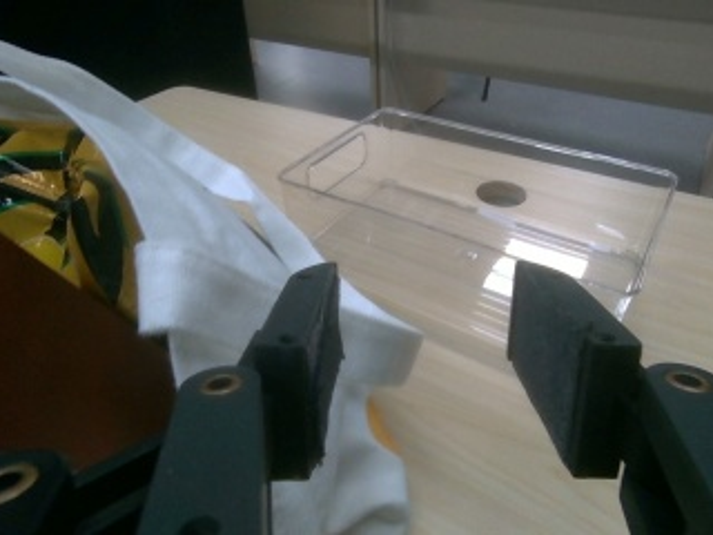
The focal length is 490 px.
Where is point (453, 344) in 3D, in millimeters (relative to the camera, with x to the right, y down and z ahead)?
(67, 53, 332)

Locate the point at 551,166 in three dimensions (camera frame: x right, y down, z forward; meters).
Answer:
(0.165, -0.086, 0.400)

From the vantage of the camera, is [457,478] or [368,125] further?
[368,125]

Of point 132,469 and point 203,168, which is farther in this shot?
point 203,168

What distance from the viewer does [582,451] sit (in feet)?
0.242

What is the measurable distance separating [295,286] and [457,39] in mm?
1660

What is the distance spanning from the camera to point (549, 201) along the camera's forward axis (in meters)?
0.443

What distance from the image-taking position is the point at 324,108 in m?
2.120

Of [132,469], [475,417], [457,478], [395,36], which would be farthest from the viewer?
[395,36]

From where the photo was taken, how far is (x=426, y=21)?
5.124 ft

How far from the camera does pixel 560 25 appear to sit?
1355mm

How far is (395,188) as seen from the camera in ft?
1.614

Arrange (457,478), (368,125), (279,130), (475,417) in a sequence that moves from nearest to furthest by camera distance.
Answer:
(457,478) < (475,417) < (368,125) < (279,130)

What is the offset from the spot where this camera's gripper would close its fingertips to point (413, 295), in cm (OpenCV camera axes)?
(2.9, 1.4, 25.7)

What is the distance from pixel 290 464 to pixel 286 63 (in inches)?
110.45

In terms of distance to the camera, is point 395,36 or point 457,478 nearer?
point 457,478

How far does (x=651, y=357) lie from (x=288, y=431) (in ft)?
1.033

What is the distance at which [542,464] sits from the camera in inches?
10.29

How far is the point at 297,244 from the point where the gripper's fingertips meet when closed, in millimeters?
183

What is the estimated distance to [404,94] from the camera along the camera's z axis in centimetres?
189.3

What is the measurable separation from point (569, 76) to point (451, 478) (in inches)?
57.92

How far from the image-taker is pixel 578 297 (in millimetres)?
82

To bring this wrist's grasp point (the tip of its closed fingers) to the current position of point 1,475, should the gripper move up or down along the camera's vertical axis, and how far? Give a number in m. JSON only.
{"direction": "down", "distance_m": 0.017}

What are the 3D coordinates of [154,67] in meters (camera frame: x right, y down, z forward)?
(-0.619, -0.615, 1.522)

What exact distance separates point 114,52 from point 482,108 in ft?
4.693

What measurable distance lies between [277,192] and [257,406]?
0.449m

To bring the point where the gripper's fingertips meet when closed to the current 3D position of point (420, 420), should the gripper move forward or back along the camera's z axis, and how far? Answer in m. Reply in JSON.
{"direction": "forward", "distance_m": 0.178}
